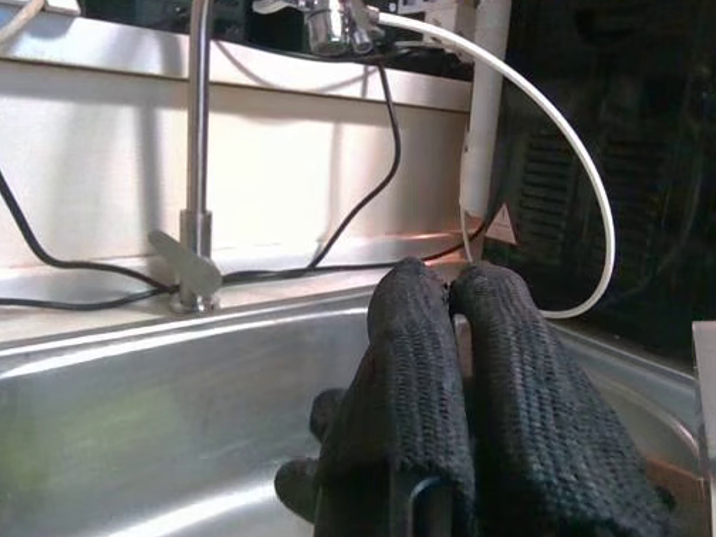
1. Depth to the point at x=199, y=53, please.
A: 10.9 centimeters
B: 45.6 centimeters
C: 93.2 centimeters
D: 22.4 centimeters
B: 45.6 centimeters
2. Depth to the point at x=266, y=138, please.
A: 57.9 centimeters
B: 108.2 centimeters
A: 57.9 centimeters
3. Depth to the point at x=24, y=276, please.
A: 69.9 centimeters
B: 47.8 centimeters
B: 47.8 centimeters
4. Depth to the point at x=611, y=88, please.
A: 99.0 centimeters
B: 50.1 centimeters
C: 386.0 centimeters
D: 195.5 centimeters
B: 50.1 centimeters
